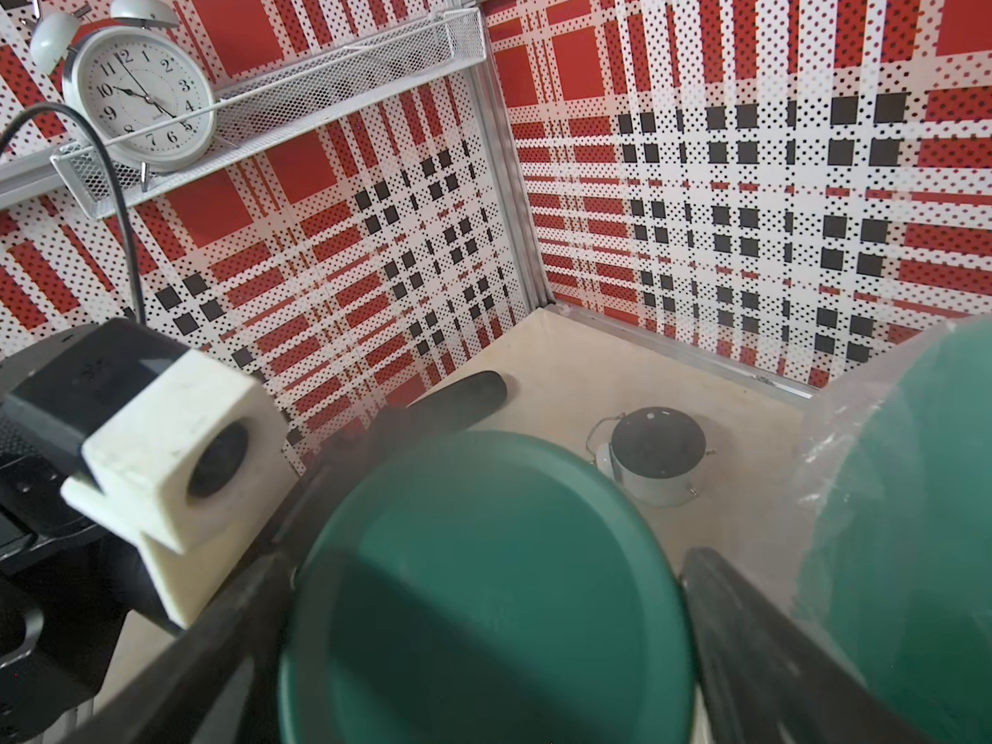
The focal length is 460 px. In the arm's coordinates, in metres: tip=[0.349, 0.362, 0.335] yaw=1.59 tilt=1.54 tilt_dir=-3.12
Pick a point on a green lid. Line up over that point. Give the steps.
Green lid: pixel (488, 605)
Going straight down, the gripper lands at: (483, 595)
Error right in the image ~ 0.002 m
Error up in the image ~ -0.005 m
Image right, in the arm's axes = (cos(yaw), sin(yaw)) = (cos(1.59), sin(1.59)) = (-0.019, 1.000)
Image up, in the arm's axes = (-sin(yaw), cos(yaw)) = (-1.000, -0.019)
Move = error right * image right + error up * image up = 0.002 * (-0.019, 1.000) + (-0.005) * (-1.000, -0.019) = (0.005, 0.002) m
New position = tip + move = (0.349, 0.362) + (0.005, 0.002) = (0.354, 0.364) m
Distance to move = sqrt(0.005**2 + 0.002**2) = 0.005 m
Lined up to begin with (within 0.02 m)? 0.005 < 0.02, so yes
